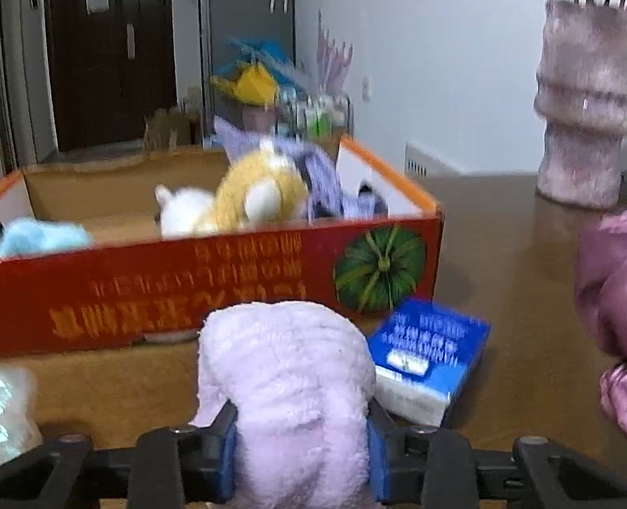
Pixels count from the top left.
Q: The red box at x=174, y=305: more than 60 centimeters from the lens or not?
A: nope
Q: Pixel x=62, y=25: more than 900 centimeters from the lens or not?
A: nope
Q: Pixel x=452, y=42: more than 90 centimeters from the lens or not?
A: yep
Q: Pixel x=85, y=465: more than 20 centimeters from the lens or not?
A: nope
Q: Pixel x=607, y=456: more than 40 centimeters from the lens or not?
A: nope
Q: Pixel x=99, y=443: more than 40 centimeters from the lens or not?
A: nope
